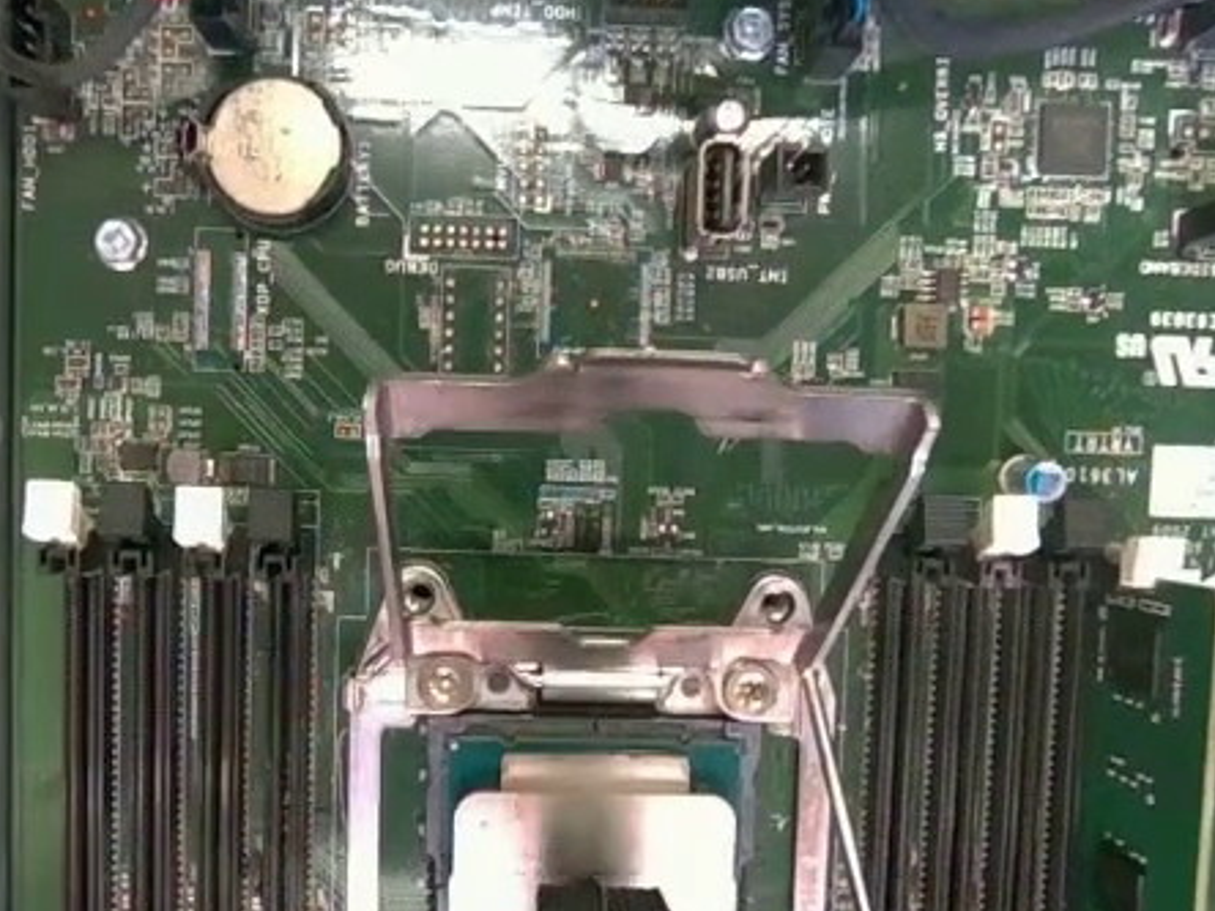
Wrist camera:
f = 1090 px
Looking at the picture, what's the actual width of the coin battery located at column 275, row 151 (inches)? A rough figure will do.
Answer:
Close to 1 in.
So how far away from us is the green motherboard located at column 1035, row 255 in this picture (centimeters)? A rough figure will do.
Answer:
17 cm from the camera.
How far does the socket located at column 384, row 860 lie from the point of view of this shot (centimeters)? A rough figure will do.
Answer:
About 17 cm.
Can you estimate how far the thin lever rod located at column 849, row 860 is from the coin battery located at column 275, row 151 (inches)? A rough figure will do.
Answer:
Approximately 6 in.
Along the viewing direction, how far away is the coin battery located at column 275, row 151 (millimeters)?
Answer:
About 161 mm from the camera.
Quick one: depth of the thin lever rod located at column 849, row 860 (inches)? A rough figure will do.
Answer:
The depth is 7 in.
